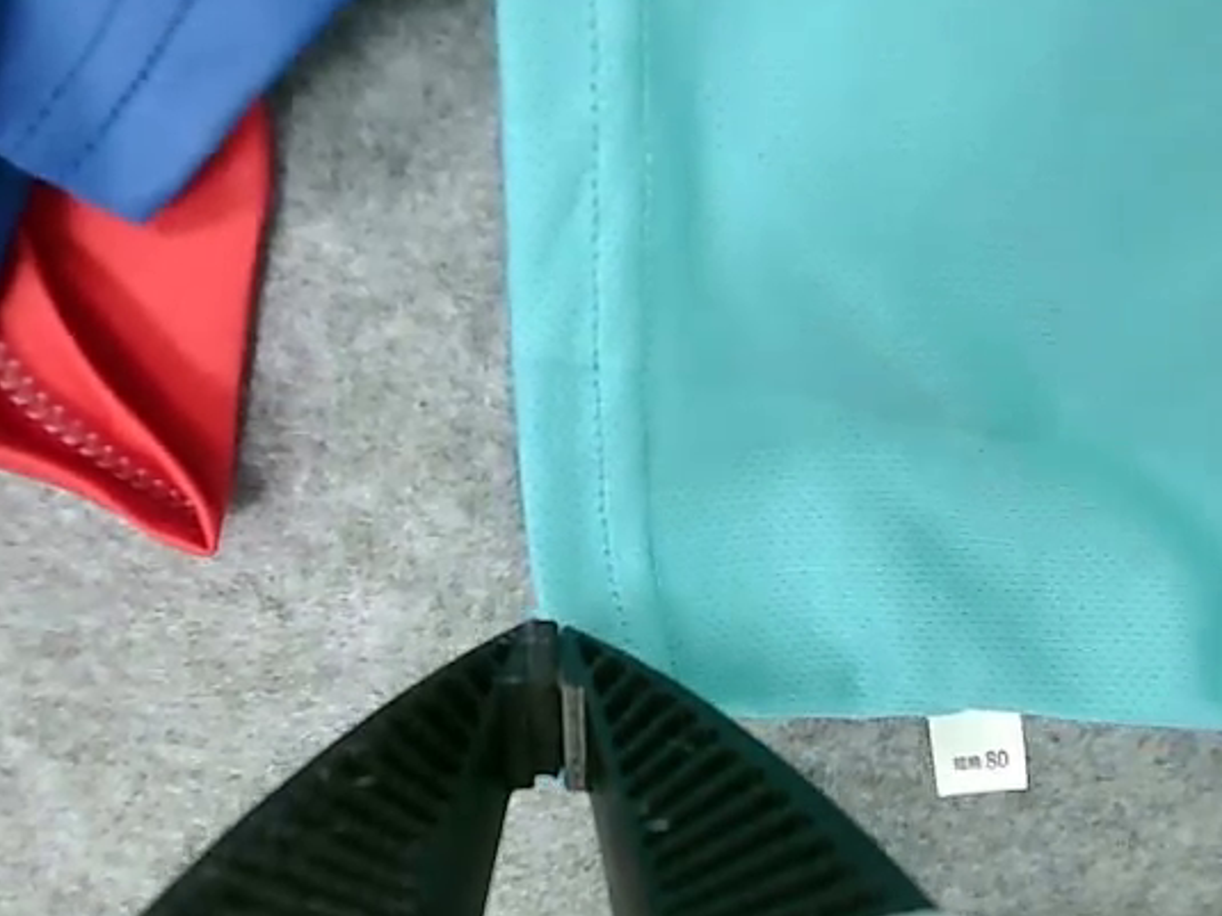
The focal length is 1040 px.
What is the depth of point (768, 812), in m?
0.095
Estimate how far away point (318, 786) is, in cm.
9.7
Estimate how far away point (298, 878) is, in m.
0.087
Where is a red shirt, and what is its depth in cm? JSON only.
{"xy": [99, 371], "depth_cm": 14.3}
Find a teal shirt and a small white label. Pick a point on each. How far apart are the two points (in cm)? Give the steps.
Teal shirt: pixel (919, 323), depth ≈ 15.0 cm
Small white label: pixel (976, 748), depth ≈ 18.4 cm
Gap in the image plane ≈ 7.3 cm
Depth gap = 18.4 − 15.0 = 3.4 cm
Straight-line distance = √(gap in the image plane² + depth gap²) = √(7.3² + 3.4²) = 8.1 cm
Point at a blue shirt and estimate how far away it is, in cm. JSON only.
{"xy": [76, 51], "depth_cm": 12.0}
